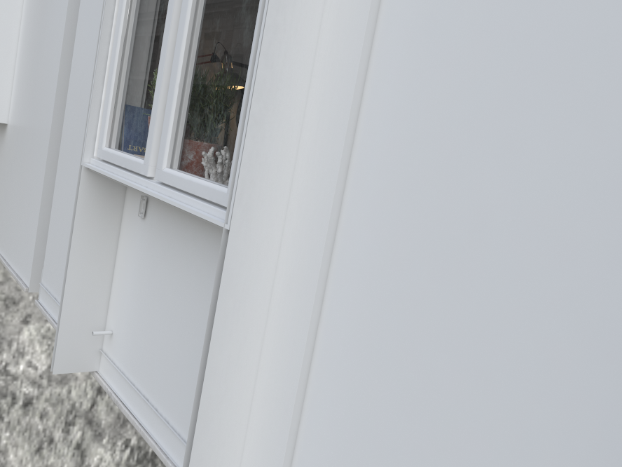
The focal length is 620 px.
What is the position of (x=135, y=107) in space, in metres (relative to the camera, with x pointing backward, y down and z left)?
(-2.03, -0.41, 0.58)

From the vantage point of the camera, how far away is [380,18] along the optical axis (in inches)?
51.4

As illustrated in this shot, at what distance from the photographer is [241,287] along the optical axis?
145 centimetres

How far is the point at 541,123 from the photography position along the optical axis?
0.99 m

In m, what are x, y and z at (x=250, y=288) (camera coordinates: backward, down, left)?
(-1.47, 0.13, 0.14)

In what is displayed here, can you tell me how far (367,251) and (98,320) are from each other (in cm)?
148

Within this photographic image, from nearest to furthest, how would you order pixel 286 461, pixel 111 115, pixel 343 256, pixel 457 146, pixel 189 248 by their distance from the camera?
pixel 457 146
pixel 343 256
pixel 286 461
pixel 189 248
pixel 111 115

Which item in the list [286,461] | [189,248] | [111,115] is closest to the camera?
[286,461]

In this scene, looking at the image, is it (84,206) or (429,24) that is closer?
(429,24)

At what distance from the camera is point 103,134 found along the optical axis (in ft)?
7.18

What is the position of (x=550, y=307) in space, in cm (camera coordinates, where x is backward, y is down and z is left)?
(-96, 11, -37)

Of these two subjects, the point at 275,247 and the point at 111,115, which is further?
the point at 111,115

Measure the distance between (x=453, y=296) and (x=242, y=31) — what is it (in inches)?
33.6

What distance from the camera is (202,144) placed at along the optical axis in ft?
5.42

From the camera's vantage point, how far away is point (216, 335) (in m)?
1.44

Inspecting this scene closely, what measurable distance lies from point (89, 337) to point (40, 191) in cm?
122

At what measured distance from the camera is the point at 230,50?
5.15 feet

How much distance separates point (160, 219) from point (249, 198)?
2.56 ft

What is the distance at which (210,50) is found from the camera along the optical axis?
165cm

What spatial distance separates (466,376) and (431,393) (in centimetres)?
9

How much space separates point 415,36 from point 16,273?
305 centimetres

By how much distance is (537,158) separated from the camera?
100 centimetres

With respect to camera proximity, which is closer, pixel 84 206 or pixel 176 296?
pixel 176 296
